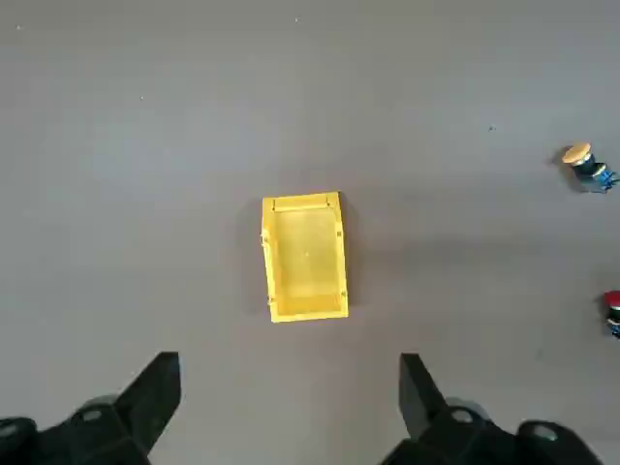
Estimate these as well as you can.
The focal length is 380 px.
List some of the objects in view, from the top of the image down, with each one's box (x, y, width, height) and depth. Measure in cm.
- small bottle with orange cap: [562, 143, 57, 50], 56.5 cm
- yellow plastic box: [262, 192, 86, 131], 60.1 cm

